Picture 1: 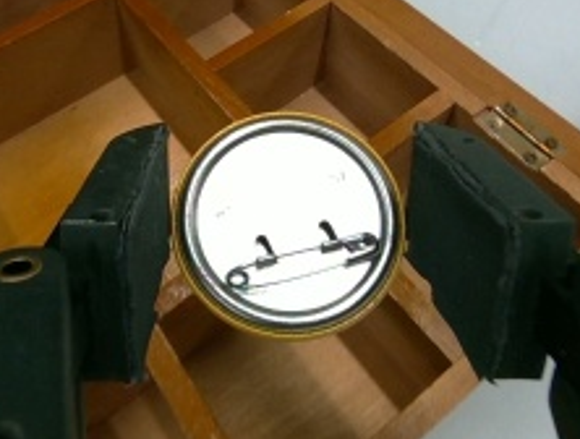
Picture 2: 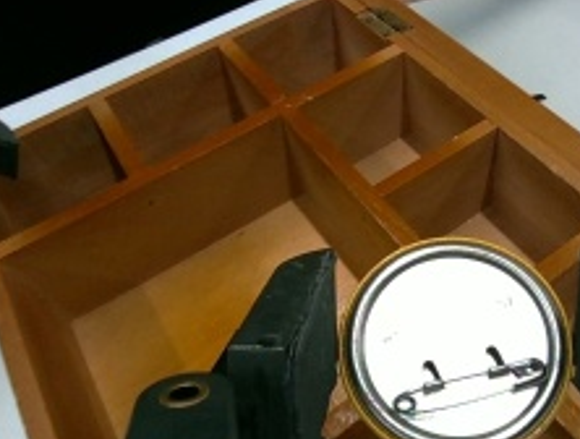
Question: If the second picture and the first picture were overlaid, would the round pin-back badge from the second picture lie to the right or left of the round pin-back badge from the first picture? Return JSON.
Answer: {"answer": "right"}

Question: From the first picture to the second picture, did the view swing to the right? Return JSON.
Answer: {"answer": "no"}

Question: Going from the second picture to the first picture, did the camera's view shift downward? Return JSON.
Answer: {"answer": "yes"}

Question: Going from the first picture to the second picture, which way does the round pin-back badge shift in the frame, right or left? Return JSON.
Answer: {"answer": "right"}

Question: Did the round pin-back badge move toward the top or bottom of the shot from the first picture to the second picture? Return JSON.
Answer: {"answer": "bottom"}

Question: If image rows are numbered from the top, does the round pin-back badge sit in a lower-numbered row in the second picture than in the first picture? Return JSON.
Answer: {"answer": "no"}

